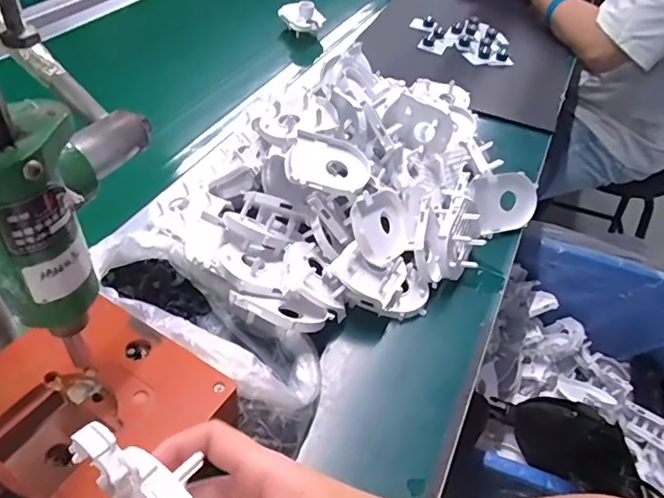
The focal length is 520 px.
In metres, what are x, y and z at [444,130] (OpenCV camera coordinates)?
(0.127, -0.134, 0.591)

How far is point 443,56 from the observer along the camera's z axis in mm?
910

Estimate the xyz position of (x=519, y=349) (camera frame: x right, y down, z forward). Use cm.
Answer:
(29.3, 15.6, 81.3)

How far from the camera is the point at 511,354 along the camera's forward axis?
0.775m

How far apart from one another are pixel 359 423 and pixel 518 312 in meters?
0.475

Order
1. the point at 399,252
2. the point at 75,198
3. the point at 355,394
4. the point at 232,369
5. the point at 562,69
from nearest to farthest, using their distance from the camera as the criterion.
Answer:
1. the point at 75,198
2. the point at 232,369
3. the point at 355,394
4. the point at 399,252
5. the point at 562,69

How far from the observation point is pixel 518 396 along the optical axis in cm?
75.7

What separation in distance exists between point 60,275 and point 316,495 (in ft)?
0.524

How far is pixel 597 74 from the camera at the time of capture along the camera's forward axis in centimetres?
100.9

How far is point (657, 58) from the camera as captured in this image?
34.56 inches

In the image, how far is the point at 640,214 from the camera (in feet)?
3.841

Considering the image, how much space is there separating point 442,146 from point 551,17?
1.997 feet

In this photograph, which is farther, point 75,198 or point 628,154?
point 628,154

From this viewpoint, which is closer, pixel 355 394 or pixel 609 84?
pixel 355 394

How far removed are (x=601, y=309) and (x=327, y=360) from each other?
1.865ft

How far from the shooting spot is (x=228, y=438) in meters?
0.264

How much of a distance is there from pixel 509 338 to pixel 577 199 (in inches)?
31.93

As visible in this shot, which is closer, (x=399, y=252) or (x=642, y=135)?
(x=399, y=252)

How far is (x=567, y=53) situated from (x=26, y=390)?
97.2 cm

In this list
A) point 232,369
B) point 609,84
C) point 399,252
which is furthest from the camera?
point 609,84

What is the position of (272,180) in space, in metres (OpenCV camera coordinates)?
(-0.064, -0.074, 0.565)

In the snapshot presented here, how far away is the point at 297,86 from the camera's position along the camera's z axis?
2.622 ft

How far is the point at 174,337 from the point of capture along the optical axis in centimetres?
40.5
